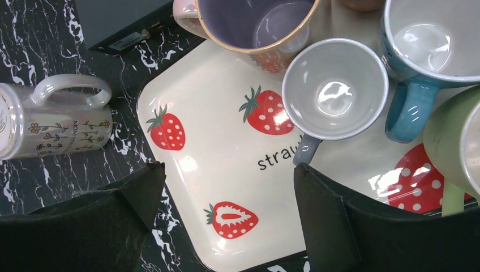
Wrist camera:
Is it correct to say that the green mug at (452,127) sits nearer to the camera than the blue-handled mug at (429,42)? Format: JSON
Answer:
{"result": "yes"}
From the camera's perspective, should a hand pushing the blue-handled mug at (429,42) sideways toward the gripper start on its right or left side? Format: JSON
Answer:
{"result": "right"}
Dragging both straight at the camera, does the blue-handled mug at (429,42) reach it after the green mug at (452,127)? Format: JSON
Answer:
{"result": "yes"}
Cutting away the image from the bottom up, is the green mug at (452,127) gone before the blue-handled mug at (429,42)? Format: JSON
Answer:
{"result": "yes"}
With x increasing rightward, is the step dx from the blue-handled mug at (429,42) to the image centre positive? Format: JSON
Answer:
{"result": "no"}
